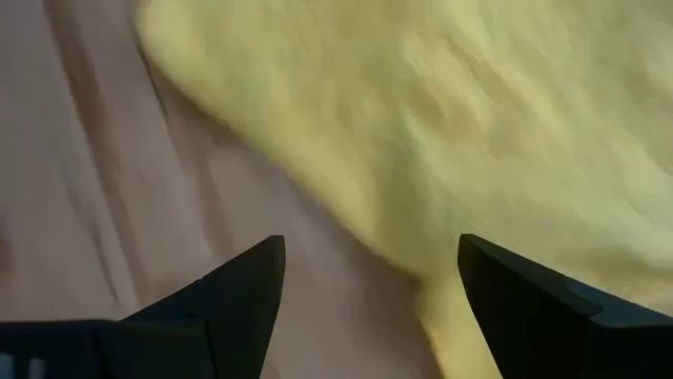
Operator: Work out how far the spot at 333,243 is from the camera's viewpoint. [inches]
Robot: About 6.6 inches
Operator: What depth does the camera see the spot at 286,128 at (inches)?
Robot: About 6.9 inches
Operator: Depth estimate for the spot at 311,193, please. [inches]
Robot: About 6.8 inches
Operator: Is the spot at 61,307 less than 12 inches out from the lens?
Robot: Yes
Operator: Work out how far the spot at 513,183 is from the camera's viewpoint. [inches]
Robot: About 6.5 inches
